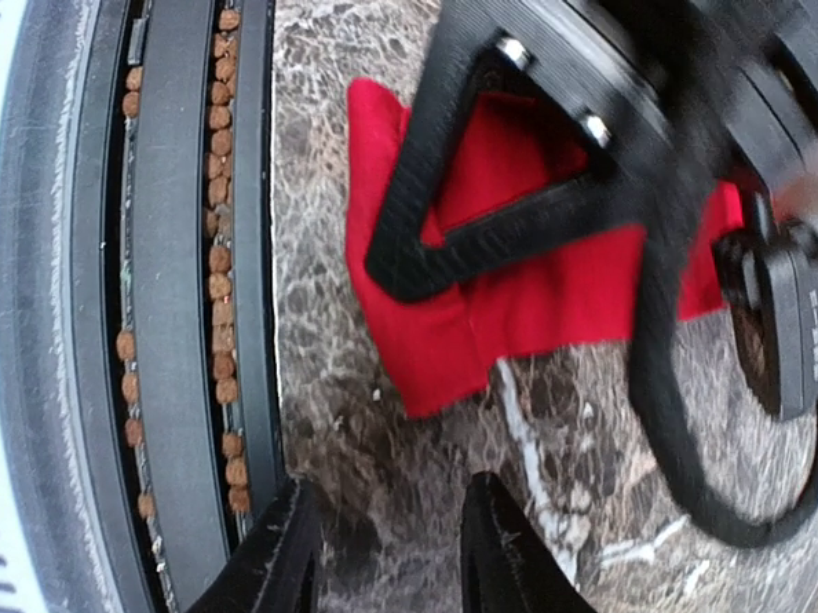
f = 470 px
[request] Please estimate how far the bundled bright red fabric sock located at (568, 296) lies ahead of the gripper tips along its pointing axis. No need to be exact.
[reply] 7 centimeters
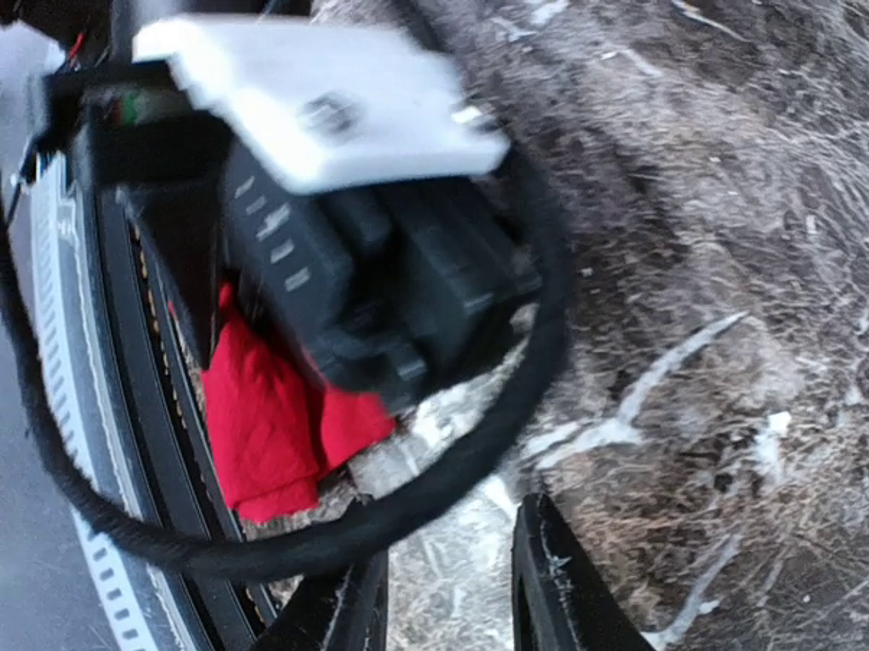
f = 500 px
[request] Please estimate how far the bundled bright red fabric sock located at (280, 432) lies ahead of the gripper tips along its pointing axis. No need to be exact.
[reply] 5 centimeters
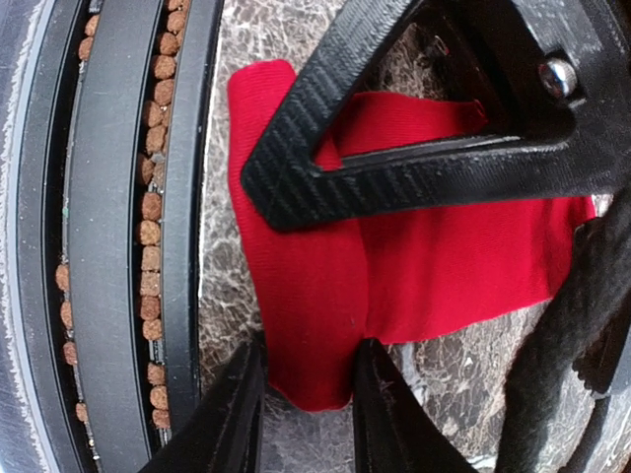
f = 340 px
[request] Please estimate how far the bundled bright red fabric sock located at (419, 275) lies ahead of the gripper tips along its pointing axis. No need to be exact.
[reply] 3 centimeters
